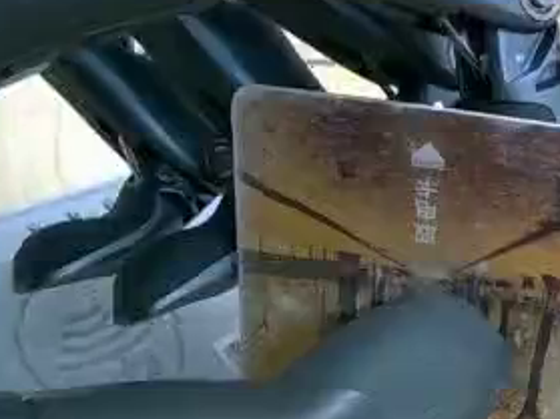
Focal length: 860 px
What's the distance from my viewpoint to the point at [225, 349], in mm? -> Approximately 201 millimetres.
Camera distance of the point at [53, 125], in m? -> Approximately 0.257 metres.
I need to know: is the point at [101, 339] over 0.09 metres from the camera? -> Yes.
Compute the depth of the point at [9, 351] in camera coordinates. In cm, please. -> Approximately 19.6 centimetres.
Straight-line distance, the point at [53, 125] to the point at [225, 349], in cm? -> Approximately 9.2 centimetres.
